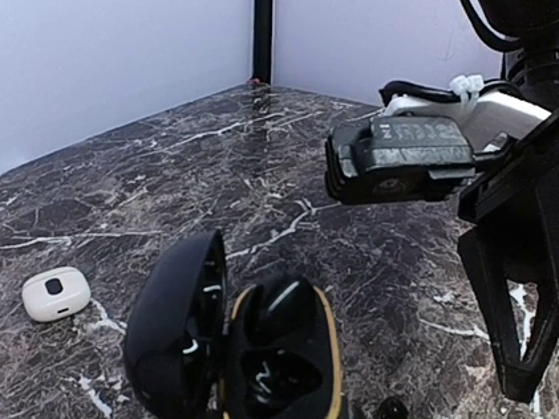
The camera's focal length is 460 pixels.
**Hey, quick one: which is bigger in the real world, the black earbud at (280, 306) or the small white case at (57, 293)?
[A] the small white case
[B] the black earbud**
[A] the small white case

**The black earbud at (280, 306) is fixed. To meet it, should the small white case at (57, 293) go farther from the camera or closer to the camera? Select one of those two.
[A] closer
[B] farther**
[A] closer

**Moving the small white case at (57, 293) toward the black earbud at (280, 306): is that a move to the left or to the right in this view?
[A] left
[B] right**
[B] right

